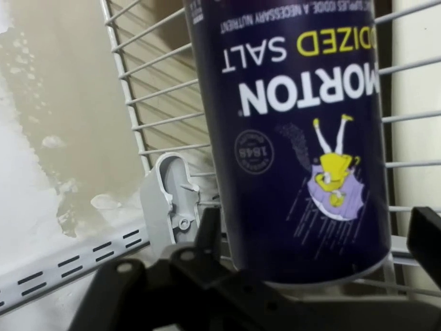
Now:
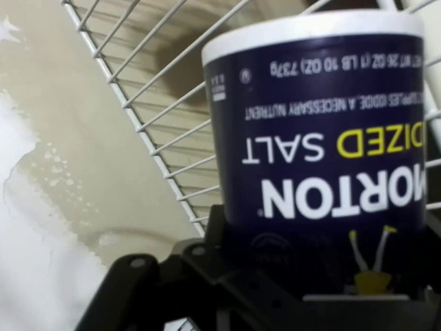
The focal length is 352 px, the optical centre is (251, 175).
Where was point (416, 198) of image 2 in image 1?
moved
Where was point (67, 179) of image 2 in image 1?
[30, 73]
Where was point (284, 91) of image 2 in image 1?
moved
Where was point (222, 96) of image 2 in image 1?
moved
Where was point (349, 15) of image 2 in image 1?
out of view
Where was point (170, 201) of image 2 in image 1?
[126, 131]
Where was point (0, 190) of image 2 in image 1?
out of view
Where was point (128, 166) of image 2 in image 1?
[94, 84]
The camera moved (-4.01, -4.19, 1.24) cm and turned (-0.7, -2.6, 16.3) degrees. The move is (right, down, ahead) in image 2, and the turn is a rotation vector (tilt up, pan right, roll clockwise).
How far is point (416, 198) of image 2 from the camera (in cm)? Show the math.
In image 1: it moved, so can't triangulate
Depth ≈ 12.1 cm
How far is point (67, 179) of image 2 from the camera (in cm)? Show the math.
In image 1: (30, 73)
Lens distortion: small
Corrected for the turn = (30, 73) rotated by (0.7, 2.6, -16.3) degrees = (31, 134)
Shift in y = 134 - 179 = -45 px
Pixels from centre = 134 - 175 = -41 px
Depth = (focal length × move down - pixels from centre × move ahead) / shift = (352 × (-4.19) - (-41) × 1.24) / (-45) = (-1474.88 - (-50.84)) / (-45) = -1424.04 / (-45) = 31.6 cm
